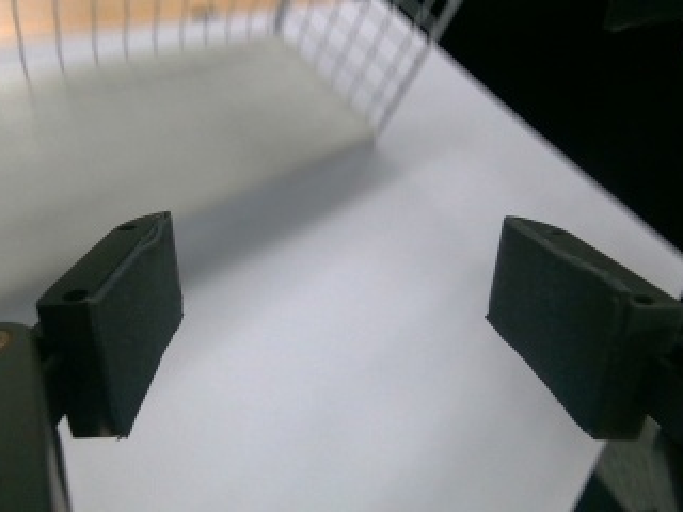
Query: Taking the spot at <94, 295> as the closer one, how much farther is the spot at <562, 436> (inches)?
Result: Roughly 10.3in
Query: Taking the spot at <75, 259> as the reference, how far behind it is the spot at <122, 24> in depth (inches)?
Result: Roughly 4.9in
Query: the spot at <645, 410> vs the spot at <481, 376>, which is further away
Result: The spot at <481, 376>
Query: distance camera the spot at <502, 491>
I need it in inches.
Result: Roughly 11.3in
